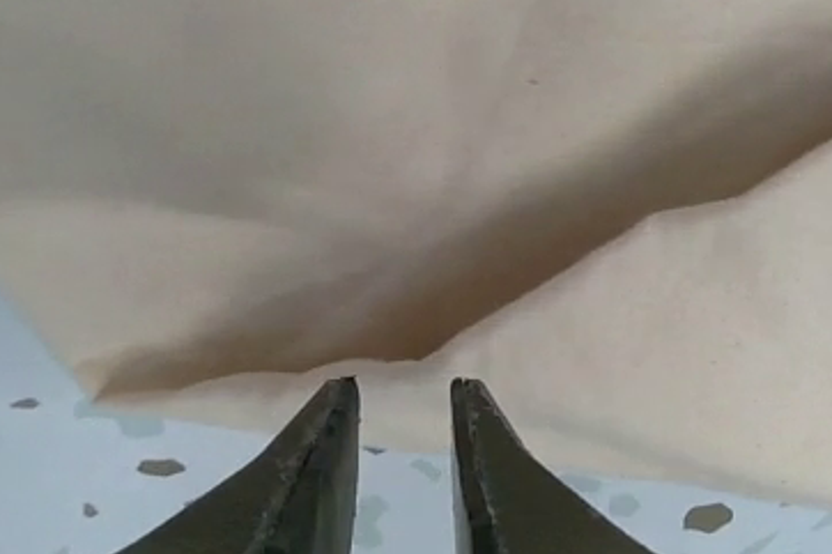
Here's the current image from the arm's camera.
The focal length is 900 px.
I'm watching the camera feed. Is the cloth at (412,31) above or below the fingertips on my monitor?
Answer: Above.
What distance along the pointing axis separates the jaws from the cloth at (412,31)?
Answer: Roughly 5.2 centimetres.
